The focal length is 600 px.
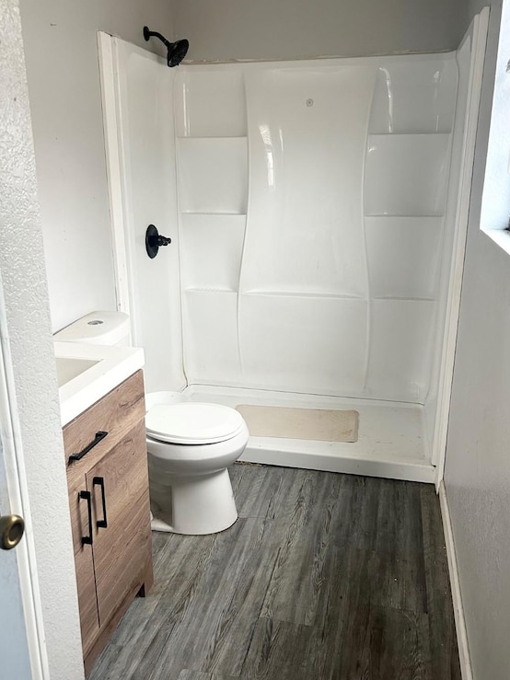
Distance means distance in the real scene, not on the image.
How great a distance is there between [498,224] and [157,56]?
183cm

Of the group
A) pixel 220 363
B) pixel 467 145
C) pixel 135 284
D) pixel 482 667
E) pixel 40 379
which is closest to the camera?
pixel 40 379

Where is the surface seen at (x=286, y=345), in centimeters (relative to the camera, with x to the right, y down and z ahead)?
(18, 3, 341)

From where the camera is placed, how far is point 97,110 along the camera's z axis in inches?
93.4

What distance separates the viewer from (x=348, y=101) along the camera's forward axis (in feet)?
9.81

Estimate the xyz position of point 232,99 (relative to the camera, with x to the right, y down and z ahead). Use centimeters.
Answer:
(-12, -124, 312)

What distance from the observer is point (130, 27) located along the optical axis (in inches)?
102

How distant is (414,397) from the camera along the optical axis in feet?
10.9

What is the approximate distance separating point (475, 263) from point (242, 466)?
4.67 feet

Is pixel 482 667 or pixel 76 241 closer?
pixel 482 667

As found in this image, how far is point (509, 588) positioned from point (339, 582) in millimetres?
898

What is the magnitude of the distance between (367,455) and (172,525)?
0.97 meters

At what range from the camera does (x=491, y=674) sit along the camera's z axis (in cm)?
142

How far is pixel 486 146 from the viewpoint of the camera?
2.01 metres

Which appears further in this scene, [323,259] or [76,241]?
[323,259]

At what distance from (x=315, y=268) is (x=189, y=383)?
1.01m

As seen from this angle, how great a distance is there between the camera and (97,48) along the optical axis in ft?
7.63

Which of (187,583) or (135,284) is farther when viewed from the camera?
(135,284)

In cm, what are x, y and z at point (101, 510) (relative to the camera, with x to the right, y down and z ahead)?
(-42, 46, 164)

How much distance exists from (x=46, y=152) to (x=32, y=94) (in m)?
0.19

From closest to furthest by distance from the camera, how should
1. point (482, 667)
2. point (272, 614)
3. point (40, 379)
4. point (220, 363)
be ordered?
point (40, 379) < point (482, 667) < point (272, 614) < point (220, 363)

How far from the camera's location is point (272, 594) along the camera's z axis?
202cm

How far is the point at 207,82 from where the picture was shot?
311cm
